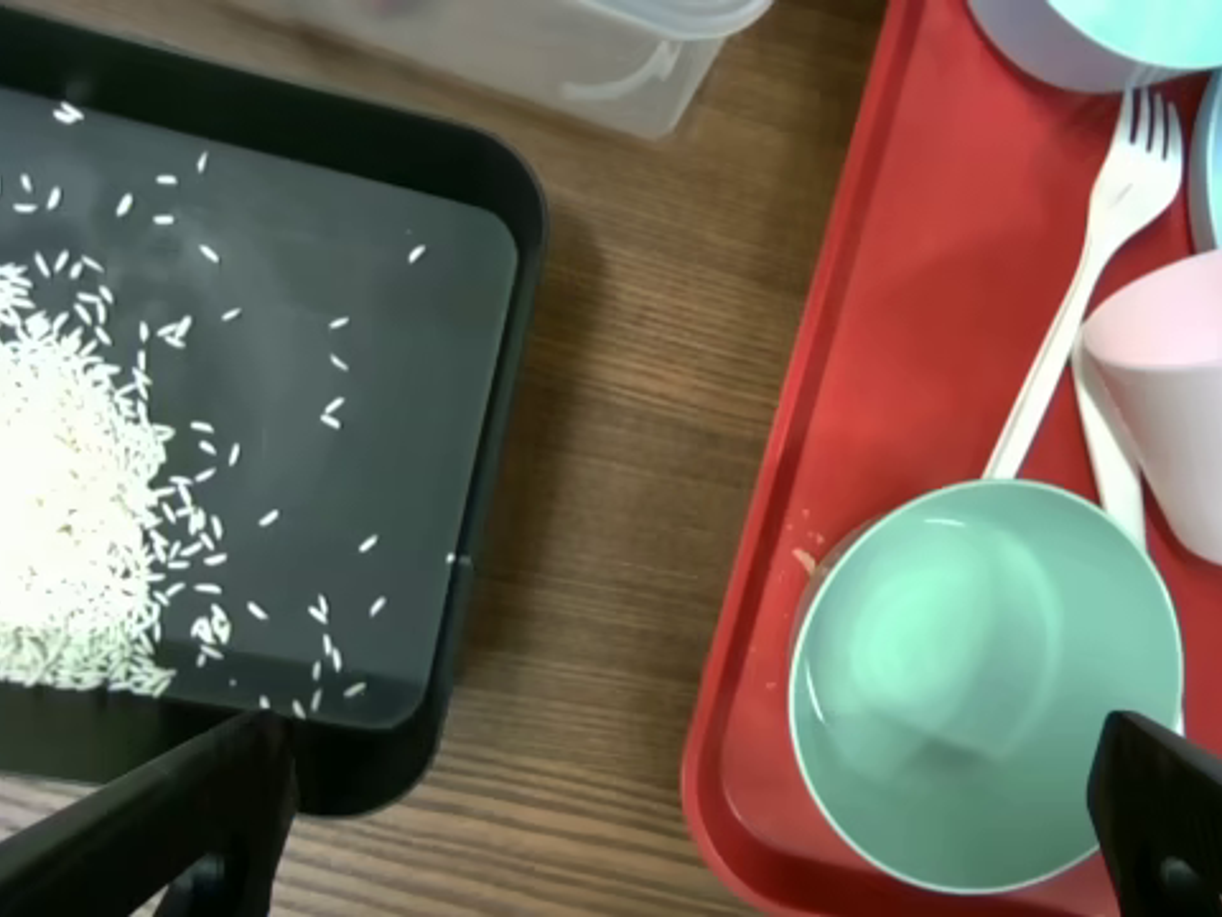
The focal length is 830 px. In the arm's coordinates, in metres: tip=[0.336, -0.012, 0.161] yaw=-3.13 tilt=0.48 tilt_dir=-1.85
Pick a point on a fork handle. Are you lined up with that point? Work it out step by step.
Fork handle: pixel (1050, 360)
Going straight down, the gripper lands at: (616, 569)
Gap right in the picture ~ 0.147 m
Gap up in the picture ~ 0.070 m
Picture right, in the arm's axes = (cos(yaw), sin(yaw)) = (cos(-3.13), sin(-3.13)) = (-1.000, -0.012)
Picture up, in the arm's axes = (-sin(yaw), cos(yaw)) = (0.012, -1.000)
Move = gap right * picture right + gap up * picture up = 0.147 * (-1.000, -0.012) + 0.070 * (0.012, -1.000) = (-0.146, -0.072) m
Goal = tip + move = (0.336, -0.012) + (-0.146, -0.072) = (0.190, -0.084) m
Distance to move = sqrt((-0.146)**2 + (-0.072)**2) = 0.163 m
Lined up (within 0.02 m)? 0.163 >= 0.02, so no
